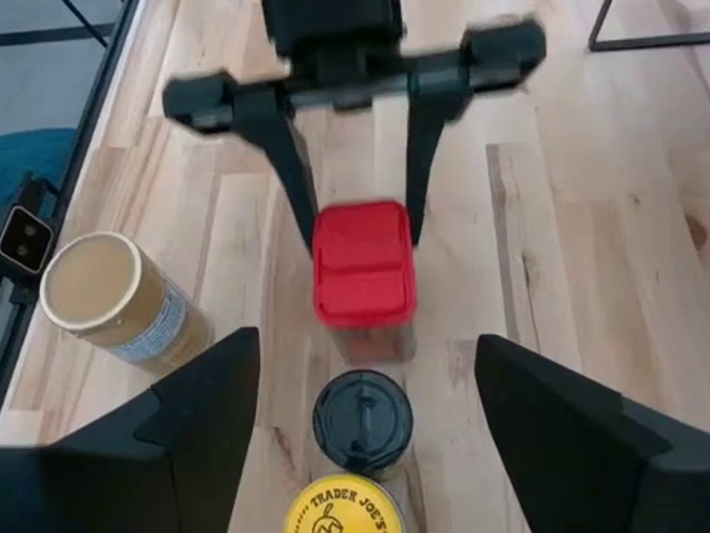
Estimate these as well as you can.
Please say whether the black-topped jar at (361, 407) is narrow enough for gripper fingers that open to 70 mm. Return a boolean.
true
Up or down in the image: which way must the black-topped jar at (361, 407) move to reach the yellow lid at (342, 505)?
down
